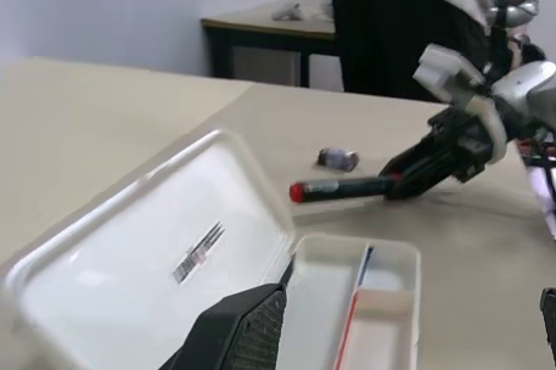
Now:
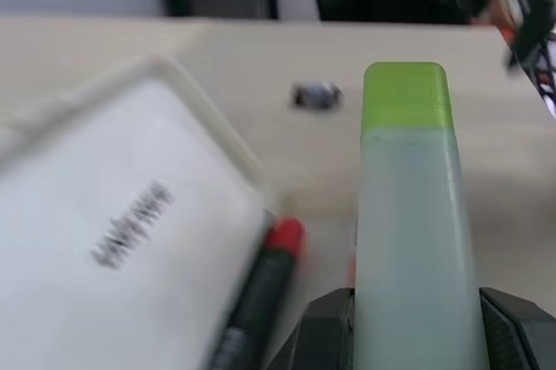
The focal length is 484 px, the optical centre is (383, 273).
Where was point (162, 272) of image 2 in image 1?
[215, 289]
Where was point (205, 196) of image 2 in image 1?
[248, 236]
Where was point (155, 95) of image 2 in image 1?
[220, 158]
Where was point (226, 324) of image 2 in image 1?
hidden
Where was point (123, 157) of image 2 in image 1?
[196, 203]
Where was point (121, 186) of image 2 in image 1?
[193, 224]
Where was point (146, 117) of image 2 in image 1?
[213, 174]
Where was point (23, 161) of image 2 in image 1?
[137, 202]
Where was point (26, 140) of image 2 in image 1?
[141, 188]
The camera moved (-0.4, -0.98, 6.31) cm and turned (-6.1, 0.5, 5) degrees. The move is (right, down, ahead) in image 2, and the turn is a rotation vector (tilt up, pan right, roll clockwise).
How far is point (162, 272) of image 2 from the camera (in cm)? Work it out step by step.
Match in image 1: (215, 289)
Lens distortion: small
Without the rotation = (215, 289) rotated by (6.1, -0.5, -5) degrees = (210, 252)
Shift in x = 210 - 162 = 48 px
Pixels from centre = 210 - 383 = -173 px
Depth = (focal length * move right - pixels from centre * move ahead) / shift = (484 * (-0.4) - (-173) * 6.31) / 48 = (-193.6 - (-1091.63)) / 48 = 898.03 / 48 = 18.7 cm
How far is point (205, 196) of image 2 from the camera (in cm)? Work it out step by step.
Match in image 1: (248, 236)
Lens distortion: small
Without the rotation = (248, 236) rotated by (6.1, -0.5, -5) degrees = (237, 196)
Shift in x = 237 - 205 = 32 px
Pixels from centre = 237 - 383 = -146 px
Depth = (focal length * move right - pixels from centre * move ahead) / shift = (484 * (-0.4) - (-146) * 6.31) / 32 = (-193.6 - (-921.26)) / 32 = 727.66 / 32 = 22.7 cm
